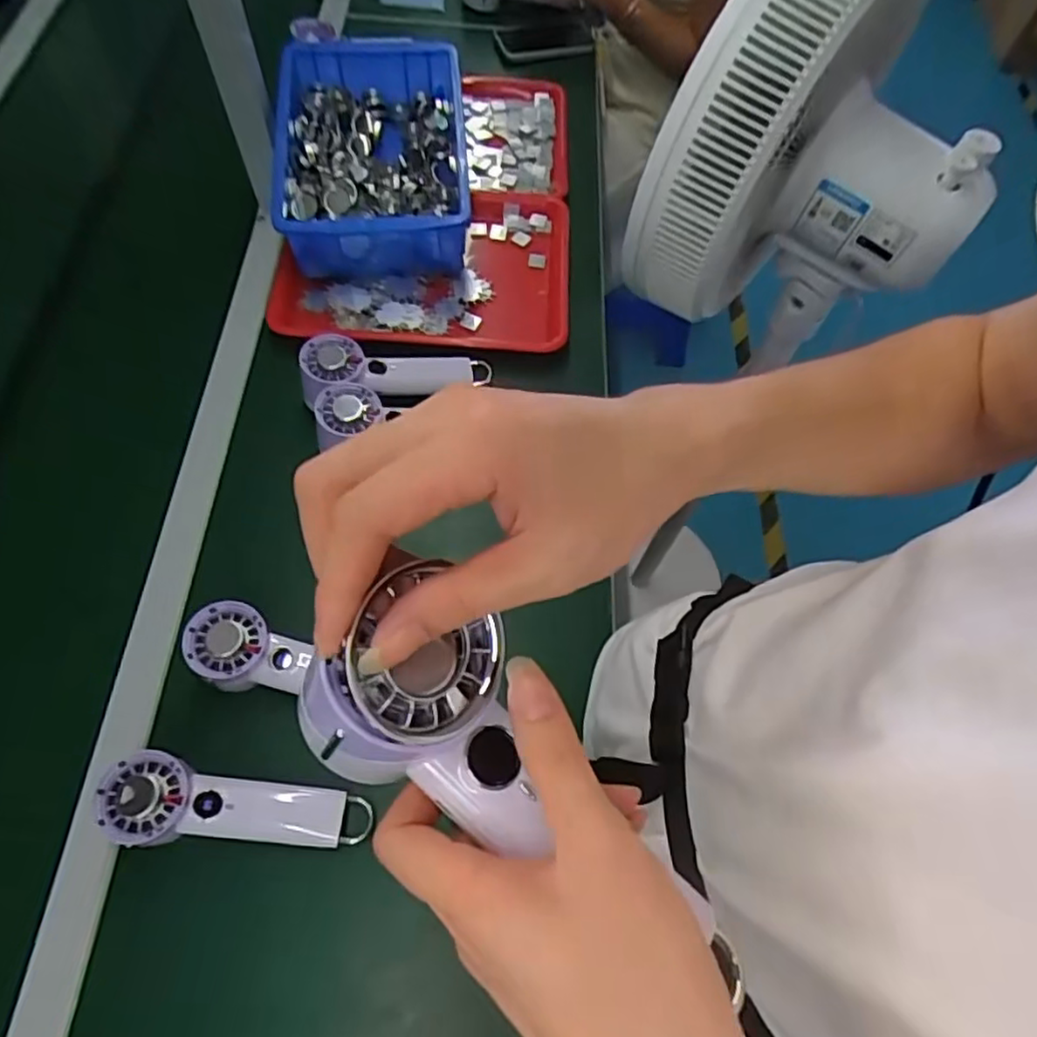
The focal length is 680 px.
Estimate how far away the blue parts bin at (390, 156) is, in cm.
79.6
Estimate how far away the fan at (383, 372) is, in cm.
71.7
